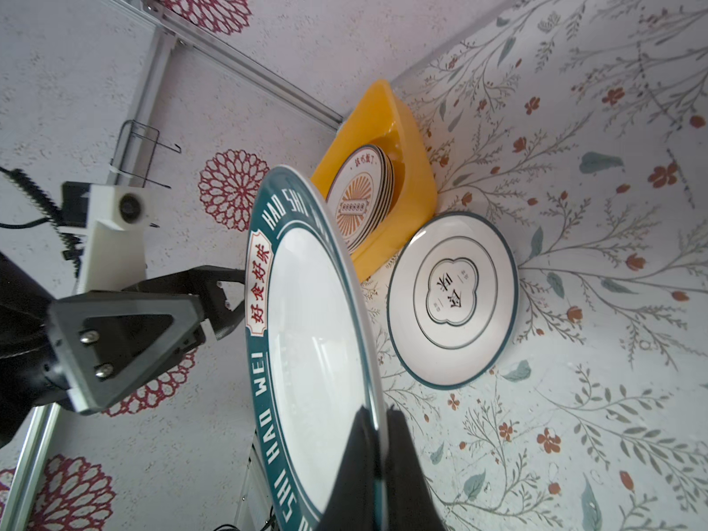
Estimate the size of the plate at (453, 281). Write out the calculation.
True size ≈ 17.6 cm
Edges: (452, 213), (452, 388)
Size in the image = 388 - 213 = 175 px
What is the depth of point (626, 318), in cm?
20.9
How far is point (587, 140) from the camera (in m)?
0.257
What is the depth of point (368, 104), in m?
0.474
